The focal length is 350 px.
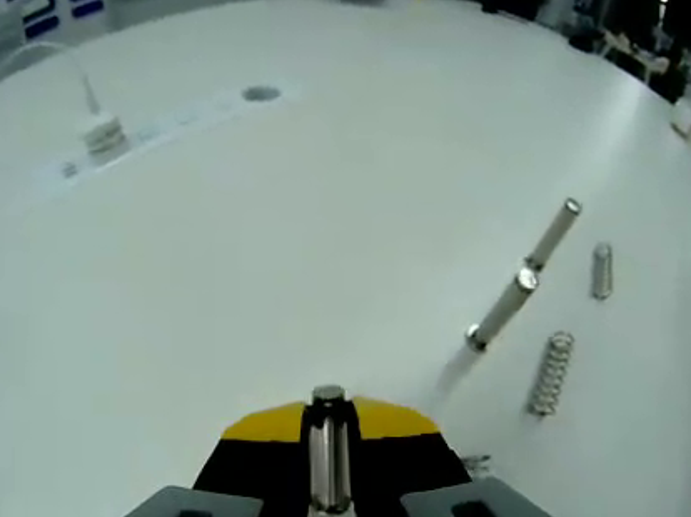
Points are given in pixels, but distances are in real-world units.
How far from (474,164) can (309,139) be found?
0.150m

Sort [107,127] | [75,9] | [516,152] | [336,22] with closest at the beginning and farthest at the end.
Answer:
1. [107,127]
2. [516,152]
3. [336,22]
4. [75,9]

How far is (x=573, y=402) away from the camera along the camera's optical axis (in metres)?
0.164

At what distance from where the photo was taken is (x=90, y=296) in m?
0.172

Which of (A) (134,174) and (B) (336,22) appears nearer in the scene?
(A) (134,174)

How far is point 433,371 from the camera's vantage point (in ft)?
0.568

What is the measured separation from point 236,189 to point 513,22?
1390 mm

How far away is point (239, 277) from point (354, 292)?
0.217 feet

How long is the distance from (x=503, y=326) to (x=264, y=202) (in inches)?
6.70

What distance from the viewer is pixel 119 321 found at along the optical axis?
0.166 metres

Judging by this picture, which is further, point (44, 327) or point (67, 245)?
point (67, 245)

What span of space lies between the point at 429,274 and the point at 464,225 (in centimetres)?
5.6

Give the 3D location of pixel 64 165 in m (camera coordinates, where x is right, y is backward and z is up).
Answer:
(-0.259, -0.243, 0.083)

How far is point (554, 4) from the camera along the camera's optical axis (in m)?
1.474

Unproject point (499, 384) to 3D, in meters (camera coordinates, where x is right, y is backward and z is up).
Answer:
(0.084, -0.170, -0.068)

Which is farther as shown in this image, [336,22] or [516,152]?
[336,22]

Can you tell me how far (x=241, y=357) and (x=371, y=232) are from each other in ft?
0.375

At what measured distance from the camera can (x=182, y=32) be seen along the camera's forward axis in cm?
51.5

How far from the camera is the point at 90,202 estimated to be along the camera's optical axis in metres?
0.219

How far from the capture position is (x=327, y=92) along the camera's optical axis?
0.358 m

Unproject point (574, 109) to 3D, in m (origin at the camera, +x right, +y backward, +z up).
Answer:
(0.391, -0.464, 0.240)

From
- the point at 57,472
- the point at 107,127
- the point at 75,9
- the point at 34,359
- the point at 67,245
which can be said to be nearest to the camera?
the point at 57,472

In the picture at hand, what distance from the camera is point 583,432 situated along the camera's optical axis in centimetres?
15.1
